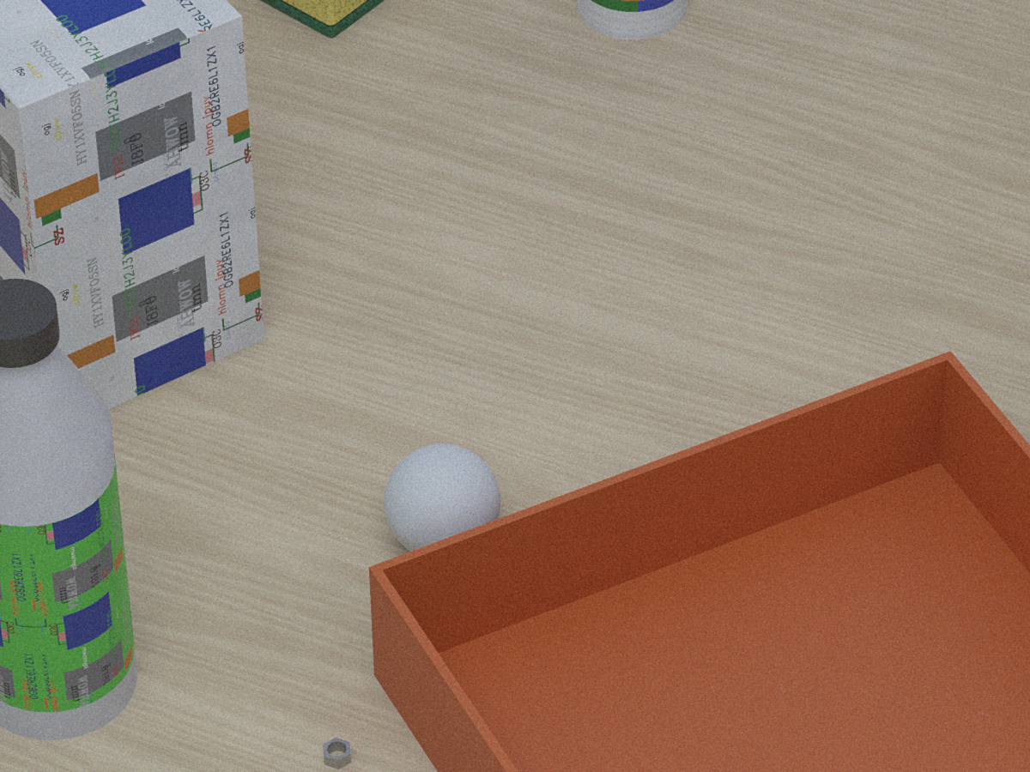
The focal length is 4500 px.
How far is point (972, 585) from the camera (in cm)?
165.9
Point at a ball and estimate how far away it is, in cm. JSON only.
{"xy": [439, 495], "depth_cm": 164.6}
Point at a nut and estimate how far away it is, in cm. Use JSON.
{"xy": [336, 747], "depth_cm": 160.7}
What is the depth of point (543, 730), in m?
1.611
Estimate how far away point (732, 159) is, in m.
1.836
